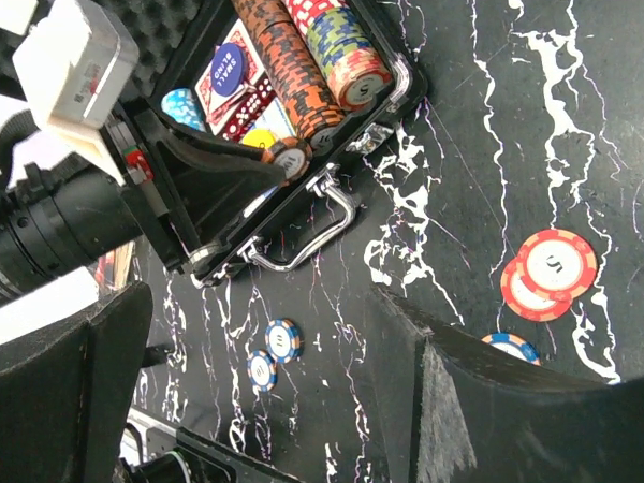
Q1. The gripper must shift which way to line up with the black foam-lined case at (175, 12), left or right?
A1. Left.

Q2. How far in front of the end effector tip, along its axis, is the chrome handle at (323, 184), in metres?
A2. 0.171 metres.

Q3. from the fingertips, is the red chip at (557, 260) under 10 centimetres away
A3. No.

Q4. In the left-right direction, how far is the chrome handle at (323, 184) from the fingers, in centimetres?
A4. Right 4.3 centimetres.

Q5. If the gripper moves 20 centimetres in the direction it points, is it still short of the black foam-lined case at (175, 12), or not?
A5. Yes.

